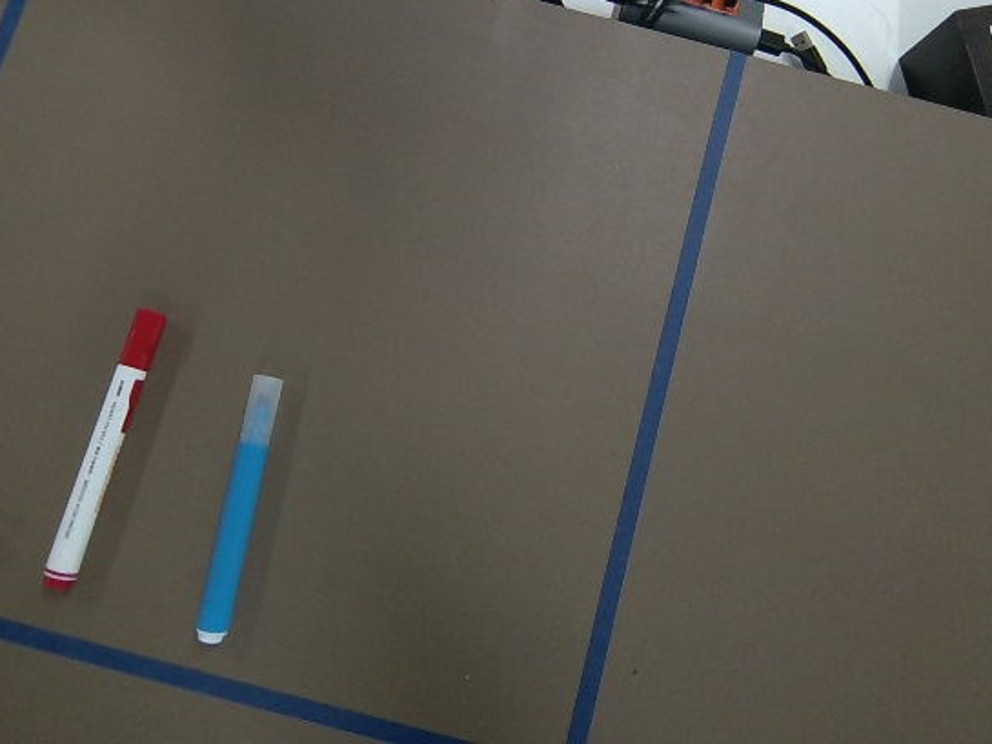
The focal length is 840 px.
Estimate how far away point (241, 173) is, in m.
0.460
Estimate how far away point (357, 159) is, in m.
0.465
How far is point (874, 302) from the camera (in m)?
0.466
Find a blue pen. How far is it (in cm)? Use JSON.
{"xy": [235, 535], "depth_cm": 41.9}
